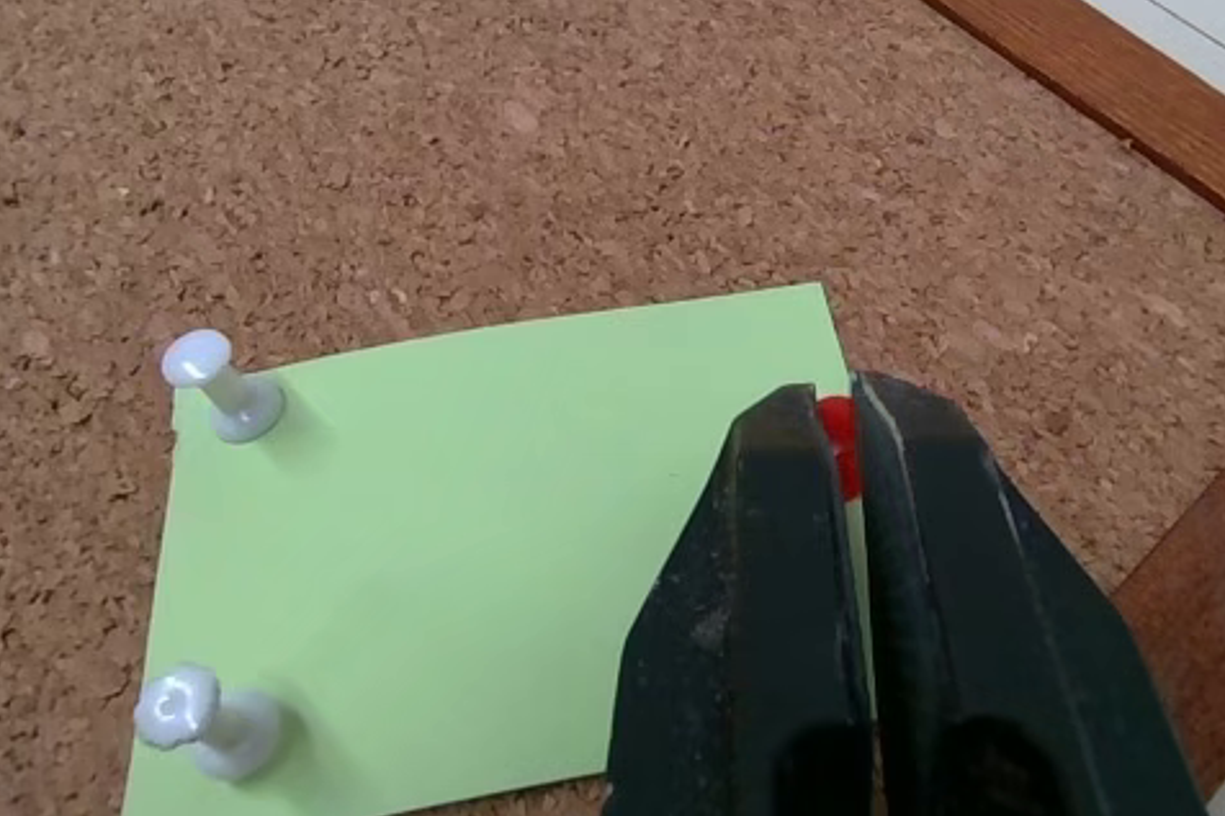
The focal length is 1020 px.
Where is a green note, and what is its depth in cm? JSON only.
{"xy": [428, 562], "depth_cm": 10.4}
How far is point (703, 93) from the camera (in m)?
0.14
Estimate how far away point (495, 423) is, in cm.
11.4
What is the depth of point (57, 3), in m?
0.14
